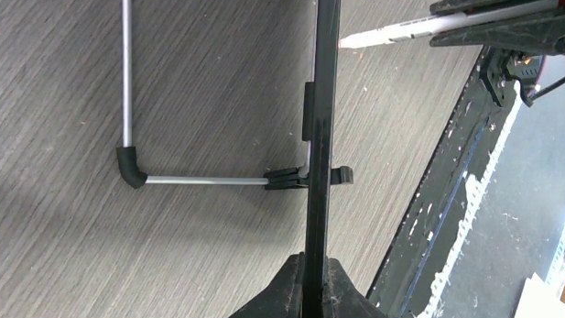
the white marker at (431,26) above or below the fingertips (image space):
above
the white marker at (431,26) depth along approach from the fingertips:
15 cm
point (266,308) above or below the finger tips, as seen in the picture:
below
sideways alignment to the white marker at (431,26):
right by 7 cm
